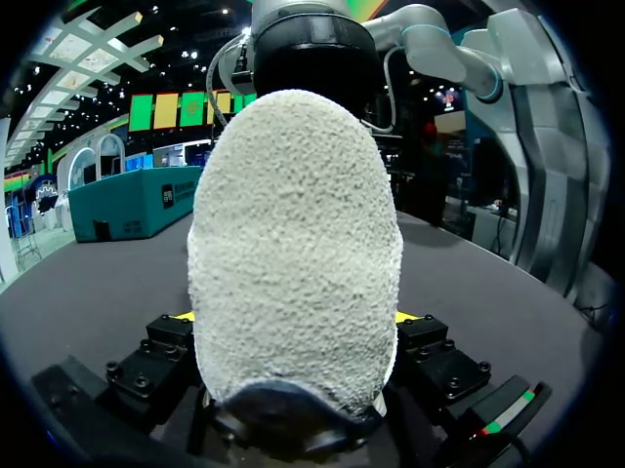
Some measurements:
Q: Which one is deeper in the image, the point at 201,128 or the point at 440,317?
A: the point at 201,128
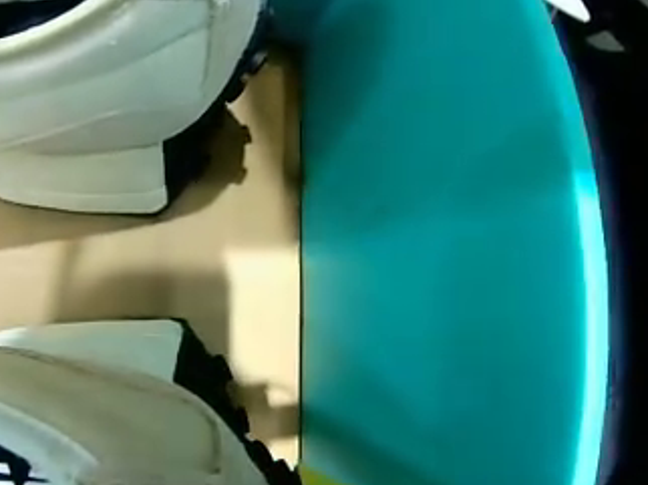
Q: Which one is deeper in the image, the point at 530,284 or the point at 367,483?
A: the point at 367,483
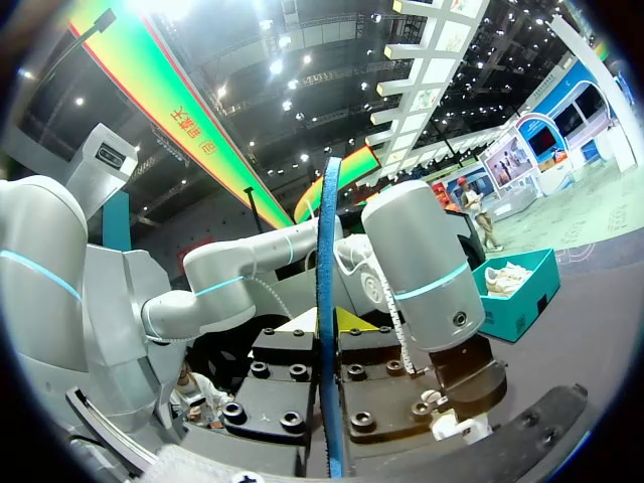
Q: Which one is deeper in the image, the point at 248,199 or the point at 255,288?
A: the point at 248,199
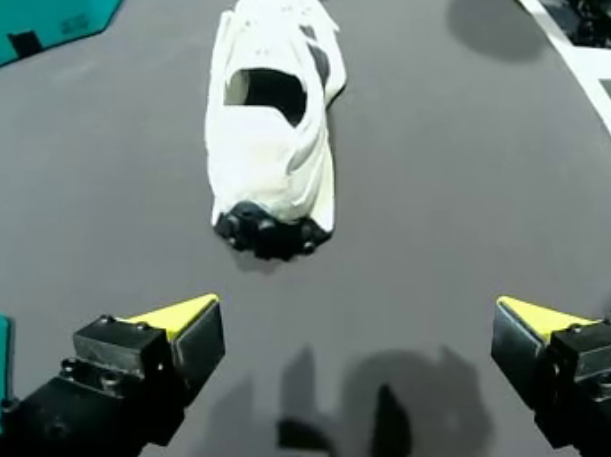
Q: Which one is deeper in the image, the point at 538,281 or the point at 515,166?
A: the point at 515,166
